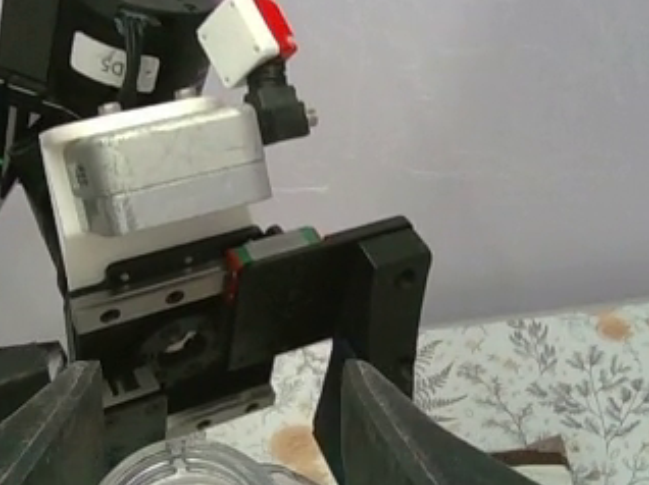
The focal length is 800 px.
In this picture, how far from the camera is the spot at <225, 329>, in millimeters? 252 millimeters.
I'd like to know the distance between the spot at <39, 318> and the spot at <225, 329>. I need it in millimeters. 595 millimeters.
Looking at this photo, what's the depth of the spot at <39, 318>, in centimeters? 78.5 centimeters.
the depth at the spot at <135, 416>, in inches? 9.8 inches.
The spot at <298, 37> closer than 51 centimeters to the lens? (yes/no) No.
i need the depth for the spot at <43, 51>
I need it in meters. 0.257 meters.
